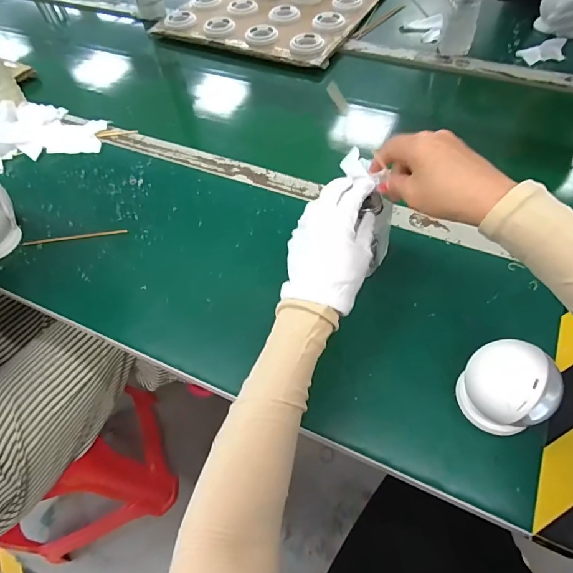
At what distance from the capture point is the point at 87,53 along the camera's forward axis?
55.36 inches

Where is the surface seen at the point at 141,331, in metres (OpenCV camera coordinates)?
(-0.173, 0.055, 0.464)

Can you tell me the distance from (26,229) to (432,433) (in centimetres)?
61.7

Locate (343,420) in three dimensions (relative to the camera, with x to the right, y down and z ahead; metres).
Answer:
(0.059, 0.139, 0.383)

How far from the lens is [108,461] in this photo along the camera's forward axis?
81.0cm

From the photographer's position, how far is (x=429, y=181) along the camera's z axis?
30.2 cm

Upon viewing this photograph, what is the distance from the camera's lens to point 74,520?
3.591 ft

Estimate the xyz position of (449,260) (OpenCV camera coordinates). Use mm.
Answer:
(210, -32, 485)

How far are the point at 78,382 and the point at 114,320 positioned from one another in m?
0.223

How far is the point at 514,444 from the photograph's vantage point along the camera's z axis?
349 mm

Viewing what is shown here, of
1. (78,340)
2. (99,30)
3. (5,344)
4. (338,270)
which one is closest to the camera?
(338,270)

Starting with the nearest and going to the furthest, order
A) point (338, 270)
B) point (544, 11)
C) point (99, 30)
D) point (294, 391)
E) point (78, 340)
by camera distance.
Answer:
point (294, 391) → point (338, 270) → point (78, 340) → point (544, 11) → point (99, 30)

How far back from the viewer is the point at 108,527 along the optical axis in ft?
3.444

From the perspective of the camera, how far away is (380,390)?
402 mm

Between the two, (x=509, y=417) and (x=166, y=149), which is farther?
(x=166, y=149)

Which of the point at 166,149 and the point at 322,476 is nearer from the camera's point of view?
the point at 166,149

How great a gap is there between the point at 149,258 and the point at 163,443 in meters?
0.737

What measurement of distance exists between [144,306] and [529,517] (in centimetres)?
46.1

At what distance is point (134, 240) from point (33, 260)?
0.467 ft

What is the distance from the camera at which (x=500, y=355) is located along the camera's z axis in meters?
0.333

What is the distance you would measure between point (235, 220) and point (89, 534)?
100.8 centimetres

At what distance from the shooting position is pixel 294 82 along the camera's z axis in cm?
86.8

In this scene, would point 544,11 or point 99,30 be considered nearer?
point 544,11
